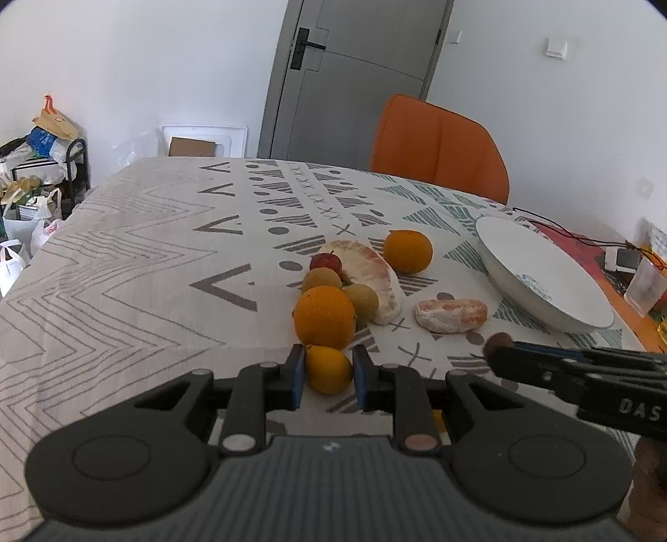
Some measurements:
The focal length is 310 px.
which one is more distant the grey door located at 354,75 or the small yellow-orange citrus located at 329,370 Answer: the grey door
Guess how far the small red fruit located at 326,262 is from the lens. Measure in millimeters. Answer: 219 millimeters
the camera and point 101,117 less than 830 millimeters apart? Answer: nope
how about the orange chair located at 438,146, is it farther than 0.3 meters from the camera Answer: yep
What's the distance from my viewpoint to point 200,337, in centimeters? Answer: 16.3 centimeters
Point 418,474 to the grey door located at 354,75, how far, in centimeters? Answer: 173.8 centimeters
